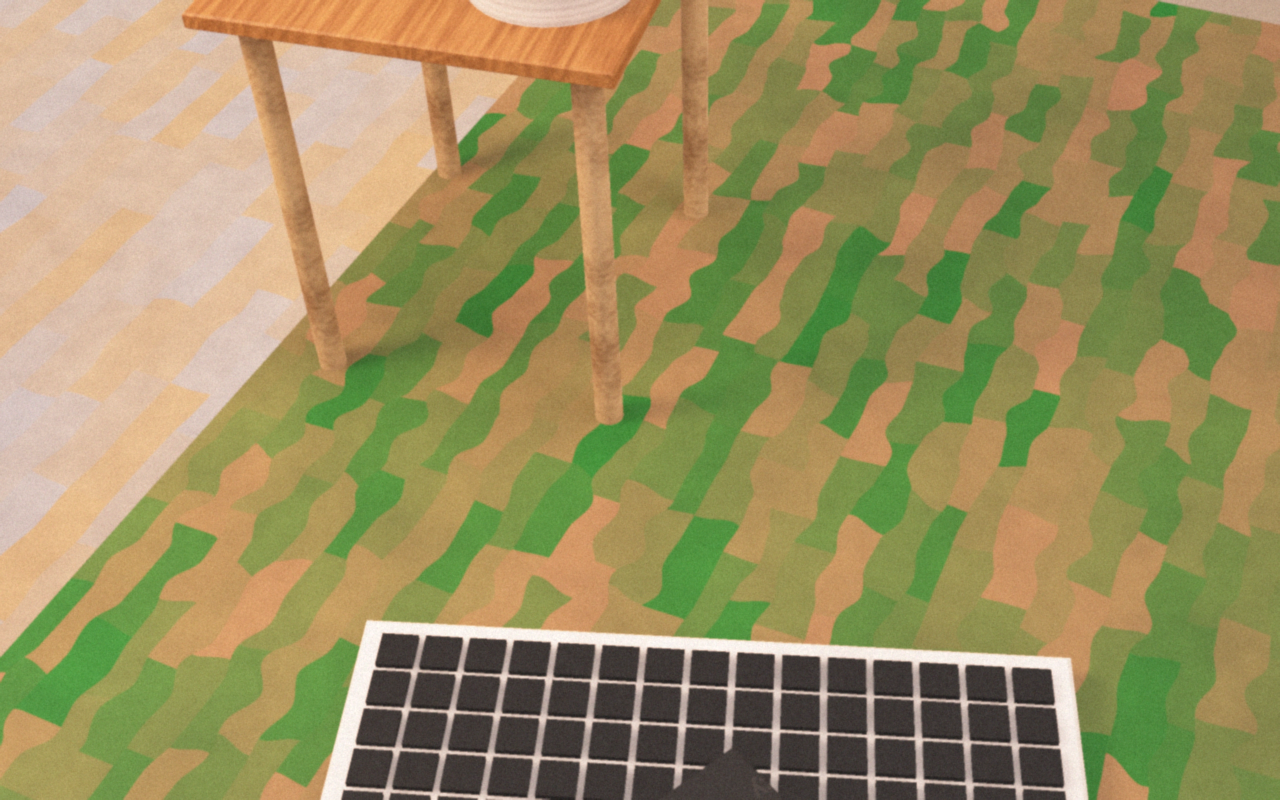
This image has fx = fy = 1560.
**Would you say point (1191,155) sits under 40 centimetres away from the camera?**
No

**whether point (289,321) is farther from the viewer than point (410,746)**
Yes

**Estimate how far from the lens point (792,751) is.**
62.3 centimetres

**From the camera, how far is point (622,678)?**
65.1 centimetres

**Say the depth of point (563,742).**
62.9 centimetres

